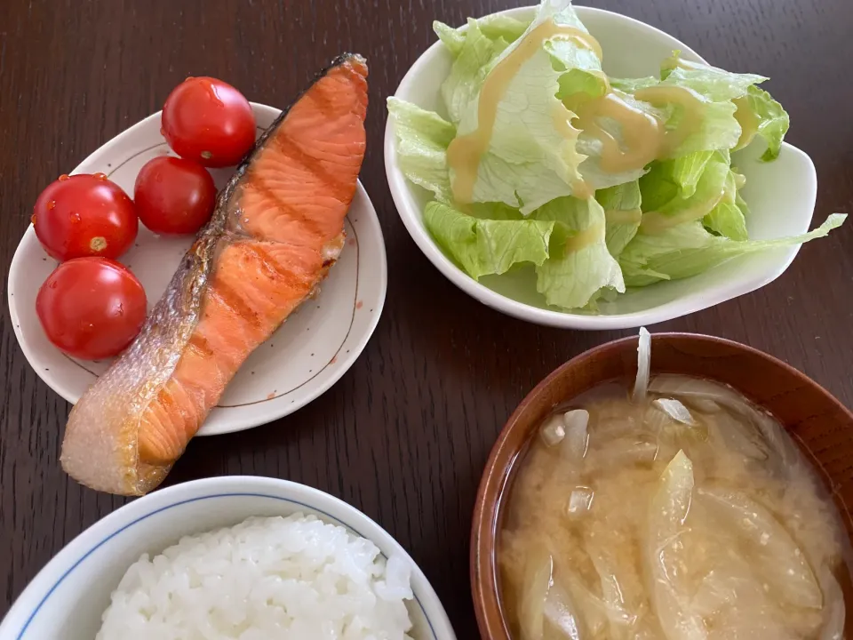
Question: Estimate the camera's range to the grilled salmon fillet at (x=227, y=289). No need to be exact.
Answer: Estimated at 27 cm.

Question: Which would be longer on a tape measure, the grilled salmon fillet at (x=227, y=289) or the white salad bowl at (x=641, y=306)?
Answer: I think the grilled salmon fillet.

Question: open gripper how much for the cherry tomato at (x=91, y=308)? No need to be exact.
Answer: I'd say 3 cm.

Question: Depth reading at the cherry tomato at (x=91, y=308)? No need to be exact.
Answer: Roughly 26 cm from the viewpoint.

